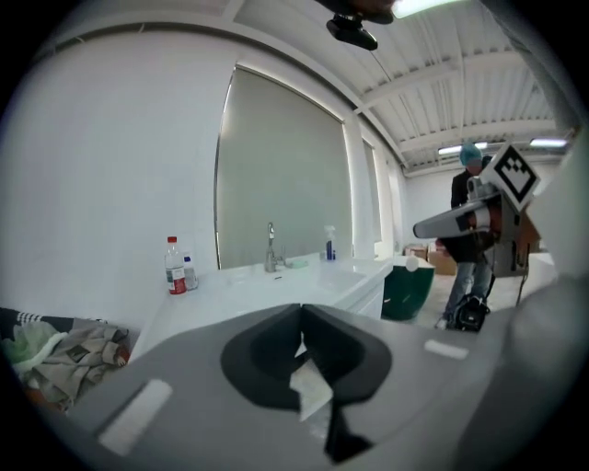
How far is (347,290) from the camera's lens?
424 mm

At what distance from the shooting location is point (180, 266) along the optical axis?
0.392m

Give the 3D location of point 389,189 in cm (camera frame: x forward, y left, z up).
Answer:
(226.4, -175.4, 85.9)

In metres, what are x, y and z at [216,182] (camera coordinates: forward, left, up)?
(0.759, 0.492, 0.327)

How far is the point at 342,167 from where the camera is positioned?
1.568 m

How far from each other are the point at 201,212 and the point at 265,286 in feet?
1.495

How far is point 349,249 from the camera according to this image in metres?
1.653

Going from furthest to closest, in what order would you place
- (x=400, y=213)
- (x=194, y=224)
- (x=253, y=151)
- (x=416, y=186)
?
(x=416, y=186) → (x=400, y=213) → (x=253, y=151) → (x=194, y=224)

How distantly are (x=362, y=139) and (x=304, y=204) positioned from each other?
1.468m

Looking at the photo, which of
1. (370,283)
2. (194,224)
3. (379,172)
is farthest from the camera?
(379,172)

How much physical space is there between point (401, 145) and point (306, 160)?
2.949 metres

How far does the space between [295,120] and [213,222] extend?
4.016ft

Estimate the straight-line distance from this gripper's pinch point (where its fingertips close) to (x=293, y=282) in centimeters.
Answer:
51.7

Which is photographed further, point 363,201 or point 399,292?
point 363,201

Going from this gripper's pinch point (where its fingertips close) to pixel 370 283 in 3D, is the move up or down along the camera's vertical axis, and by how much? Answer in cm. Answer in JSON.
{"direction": "down", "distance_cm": 13.4}

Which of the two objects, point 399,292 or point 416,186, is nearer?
point 399,292

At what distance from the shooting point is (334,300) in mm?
364

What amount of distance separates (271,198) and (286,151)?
1.490 ft

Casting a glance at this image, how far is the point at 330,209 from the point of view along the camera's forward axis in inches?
55.87

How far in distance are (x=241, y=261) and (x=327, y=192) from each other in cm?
104.8

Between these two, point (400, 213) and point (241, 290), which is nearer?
point (241, 290)

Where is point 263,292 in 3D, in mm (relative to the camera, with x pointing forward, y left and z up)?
(510, 128, -225)

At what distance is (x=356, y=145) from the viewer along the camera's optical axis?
1596 mm

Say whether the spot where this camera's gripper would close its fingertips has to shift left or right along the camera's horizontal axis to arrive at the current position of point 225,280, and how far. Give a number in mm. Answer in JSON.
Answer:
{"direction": "left", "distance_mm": 327}

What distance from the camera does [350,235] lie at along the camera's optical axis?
166.2cm

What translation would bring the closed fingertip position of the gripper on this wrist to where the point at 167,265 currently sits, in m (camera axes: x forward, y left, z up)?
(0.248, 0.434, -0.046)

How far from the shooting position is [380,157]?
88.24 inches
